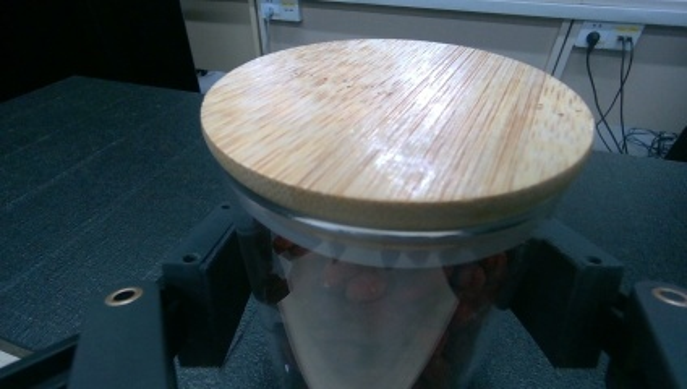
[INFO] which nearer the point at x=556, y=54 or the point at x=216, y=64: The point at x=556, y=54
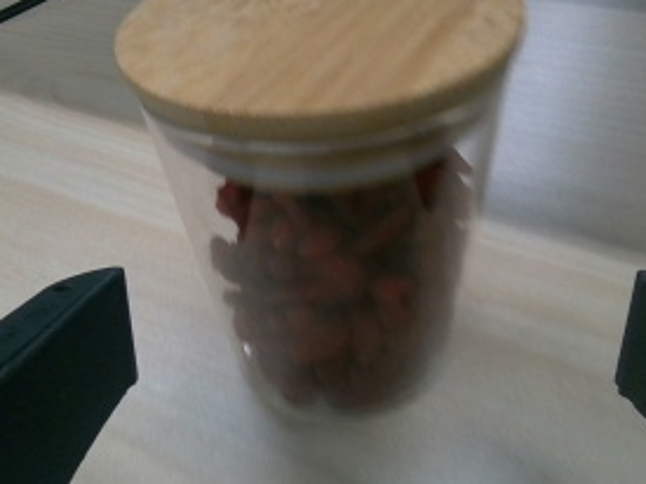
[INFO] which nearer the point at x=637, y=160 or the point at x=590, y=78: The point at x=637, y=160
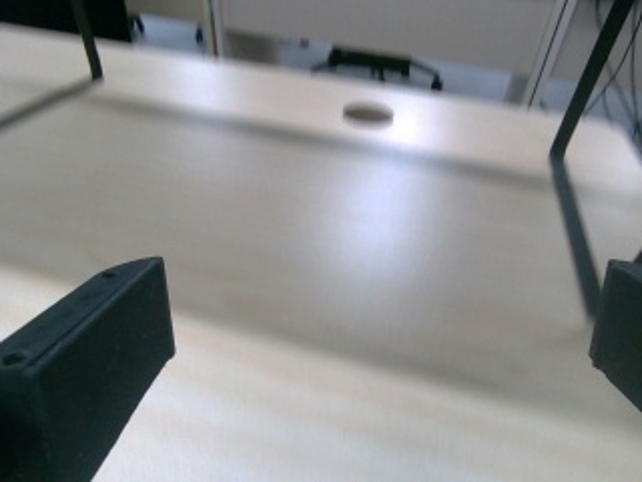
[INFO] which nearer the point at x=203, y=21 or the point at x=466, y=33: The point at x=466, y=33
